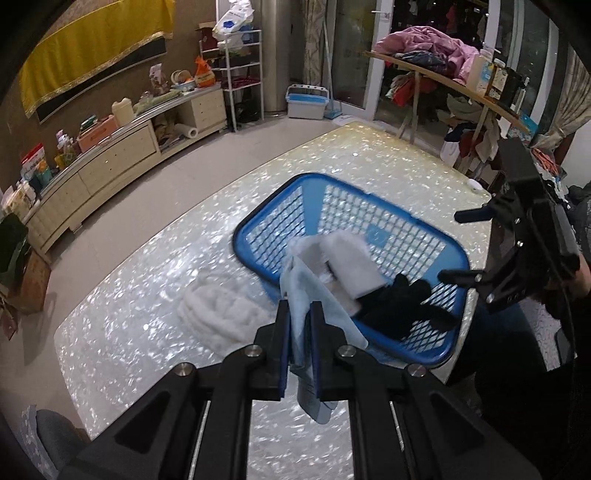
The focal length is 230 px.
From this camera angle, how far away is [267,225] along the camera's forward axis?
0.290 m

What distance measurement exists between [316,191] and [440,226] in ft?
1.065

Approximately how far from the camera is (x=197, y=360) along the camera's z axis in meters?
0.272

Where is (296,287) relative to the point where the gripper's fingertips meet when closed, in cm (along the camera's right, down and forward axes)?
(-0.1, -1.3, -1.0)

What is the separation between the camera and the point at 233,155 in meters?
1.369

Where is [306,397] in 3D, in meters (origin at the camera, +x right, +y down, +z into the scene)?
(0.004, 0.084, 0.107)

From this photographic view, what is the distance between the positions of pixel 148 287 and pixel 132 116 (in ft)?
4.163

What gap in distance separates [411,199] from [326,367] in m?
0.526

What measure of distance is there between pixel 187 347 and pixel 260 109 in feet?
6.261

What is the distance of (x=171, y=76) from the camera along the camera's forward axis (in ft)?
3.500

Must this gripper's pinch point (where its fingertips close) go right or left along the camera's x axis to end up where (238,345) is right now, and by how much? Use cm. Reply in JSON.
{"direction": "left", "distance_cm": 8.2}

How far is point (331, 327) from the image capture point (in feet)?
0.310

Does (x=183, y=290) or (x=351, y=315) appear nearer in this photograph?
(x=351, y=315)

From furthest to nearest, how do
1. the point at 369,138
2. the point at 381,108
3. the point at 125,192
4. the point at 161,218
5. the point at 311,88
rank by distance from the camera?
the point at 381,108 > the point at 311,88 > the point at 125,192 > the point at 161,218 > the point at 369,138

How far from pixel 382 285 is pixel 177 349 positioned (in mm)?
308

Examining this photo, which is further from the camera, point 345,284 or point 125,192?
point 125,192

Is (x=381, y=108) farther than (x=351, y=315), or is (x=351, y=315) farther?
(x=381, y=108)

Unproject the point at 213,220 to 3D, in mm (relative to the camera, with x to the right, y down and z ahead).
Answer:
(-173, -55, 437)

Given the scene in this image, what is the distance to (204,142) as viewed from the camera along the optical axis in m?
1.477

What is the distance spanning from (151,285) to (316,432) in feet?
1.174

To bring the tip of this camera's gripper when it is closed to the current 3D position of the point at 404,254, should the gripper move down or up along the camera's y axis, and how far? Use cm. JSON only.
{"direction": "up", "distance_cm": 2.4}

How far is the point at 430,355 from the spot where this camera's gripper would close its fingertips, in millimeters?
146

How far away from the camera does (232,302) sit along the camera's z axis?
321 mm

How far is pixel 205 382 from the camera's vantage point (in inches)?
2.52

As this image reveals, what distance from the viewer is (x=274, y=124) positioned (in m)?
1.662

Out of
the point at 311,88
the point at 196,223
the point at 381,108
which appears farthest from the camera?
the point at 381,108

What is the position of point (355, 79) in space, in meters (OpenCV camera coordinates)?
(0.555, -1.624, 1.699)
